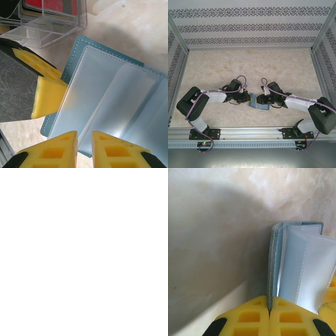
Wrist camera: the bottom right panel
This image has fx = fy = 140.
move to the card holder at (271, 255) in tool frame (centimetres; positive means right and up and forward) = +0, +3, +1
